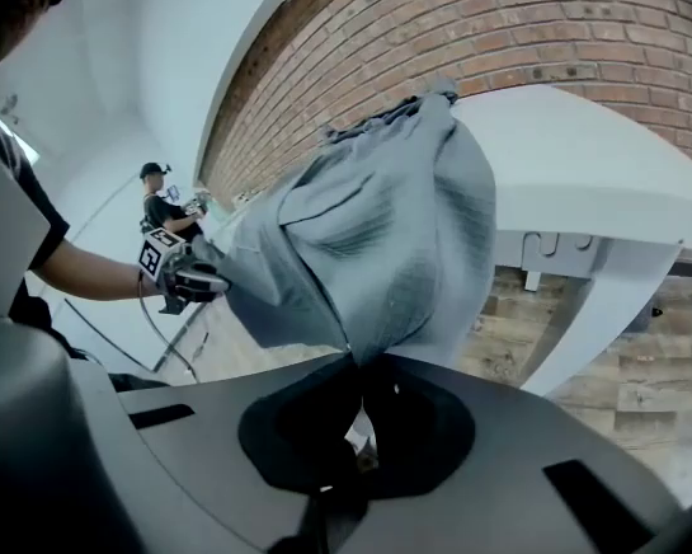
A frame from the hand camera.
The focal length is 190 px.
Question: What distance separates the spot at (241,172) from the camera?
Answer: About 58.1 in.

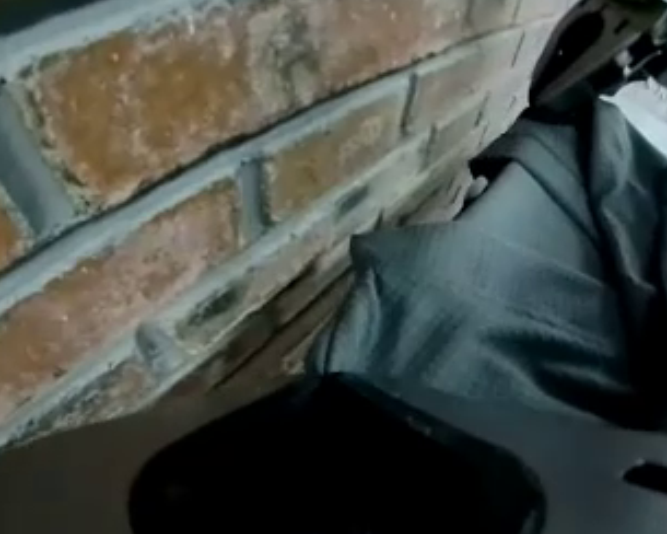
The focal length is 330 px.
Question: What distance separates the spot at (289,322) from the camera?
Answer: About 10.2 in.

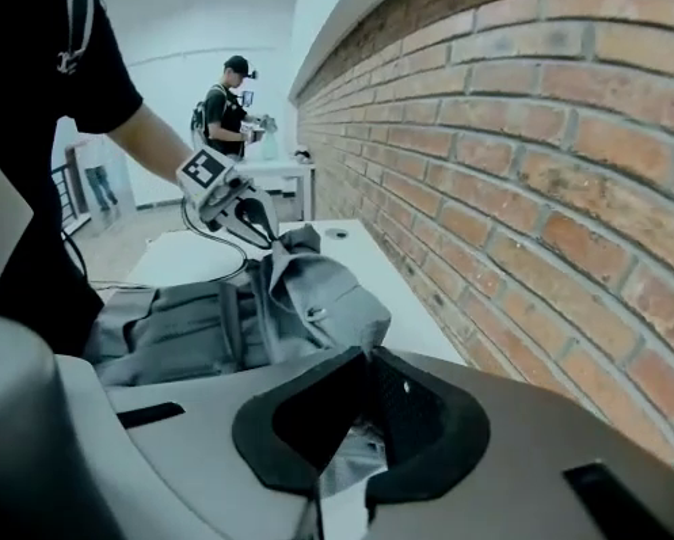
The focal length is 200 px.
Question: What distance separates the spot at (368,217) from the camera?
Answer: About 26.2 in.

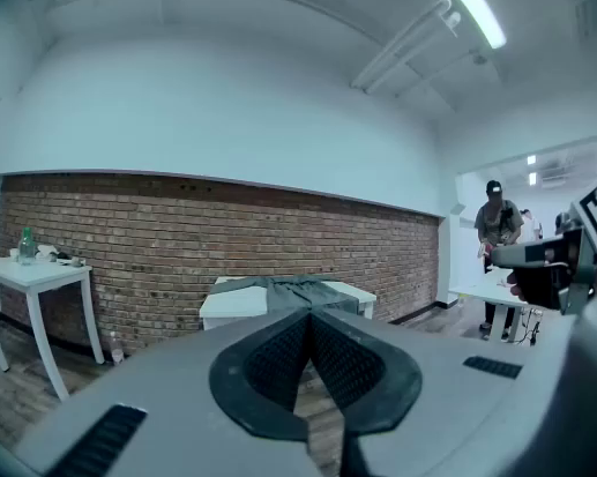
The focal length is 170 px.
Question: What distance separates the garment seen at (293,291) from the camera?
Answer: About 34.5 in.

